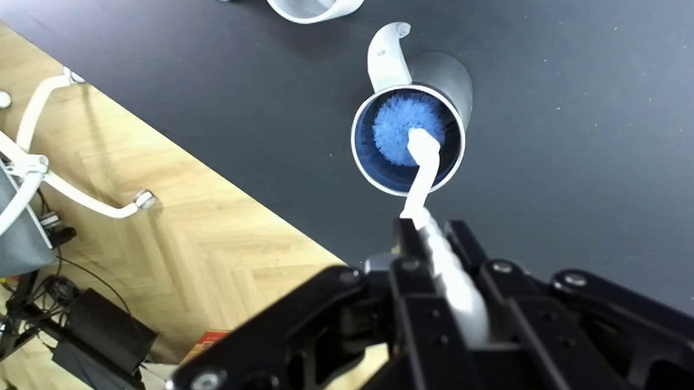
(1) Does pixel (551,168) lie farther from the camera than pixel (56,356)? Return a boolean.
Solution: False
(2) Distance, pixel (551,168) to pixel (25,313)? Tell me briefly.
Solution: Looks like 2076 millimetres.
(3) Is pixel (25,313) nearer the camera than pixel (653,254), or is it the reverse? Answer in a sentence.
Solution: It looks like pixel (653,254) is nearer.
(4) How far does pixel (56,356) sit from pixel (328,88)? Tell me briefly.
Solution: approx 2048 millimetres
